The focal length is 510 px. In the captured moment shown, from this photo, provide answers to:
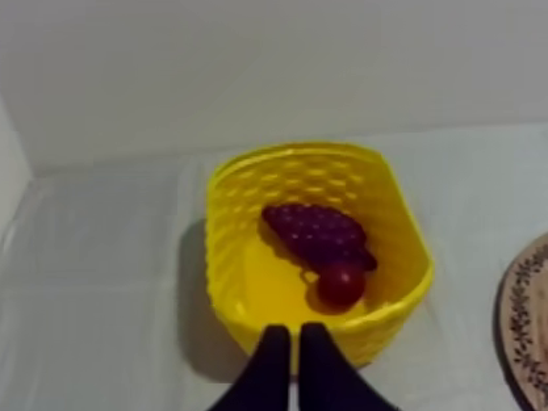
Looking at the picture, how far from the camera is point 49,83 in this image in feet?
2.069

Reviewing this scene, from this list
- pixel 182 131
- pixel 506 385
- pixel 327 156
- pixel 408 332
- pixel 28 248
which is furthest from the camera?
pixel 182 131

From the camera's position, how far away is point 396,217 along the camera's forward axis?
48.1cm

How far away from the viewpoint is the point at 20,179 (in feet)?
2.254

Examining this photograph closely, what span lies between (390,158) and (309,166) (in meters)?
0.172

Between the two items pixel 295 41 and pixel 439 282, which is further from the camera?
pixel 295 41

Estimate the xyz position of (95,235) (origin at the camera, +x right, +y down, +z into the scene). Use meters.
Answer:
(-0.231, 0.039, 0.630)

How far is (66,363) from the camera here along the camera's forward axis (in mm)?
501

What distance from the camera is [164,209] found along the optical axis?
650mm

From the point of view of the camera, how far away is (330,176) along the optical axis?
1.850 ft

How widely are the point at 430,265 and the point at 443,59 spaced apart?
367mm

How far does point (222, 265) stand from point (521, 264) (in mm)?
327

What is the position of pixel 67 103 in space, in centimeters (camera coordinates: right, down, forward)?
(-28.5, -14.2, 65.4)

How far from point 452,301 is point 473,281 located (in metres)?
0.037

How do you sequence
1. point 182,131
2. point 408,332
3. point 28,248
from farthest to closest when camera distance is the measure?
1. point 182,131
2. point 28,248
3. point 408,332

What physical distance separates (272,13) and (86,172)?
1.177 ft

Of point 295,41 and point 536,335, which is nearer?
point 536,335

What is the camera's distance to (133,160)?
2.387 feet

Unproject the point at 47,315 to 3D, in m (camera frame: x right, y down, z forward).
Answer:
(-0.267, 0.129, 0.548)

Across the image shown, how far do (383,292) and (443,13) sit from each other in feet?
1.243

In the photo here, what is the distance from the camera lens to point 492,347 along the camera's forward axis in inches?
18.11

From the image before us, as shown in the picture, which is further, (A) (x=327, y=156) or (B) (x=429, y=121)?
(B) (x=429, y=121)

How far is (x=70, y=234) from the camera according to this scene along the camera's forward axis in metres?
0.638
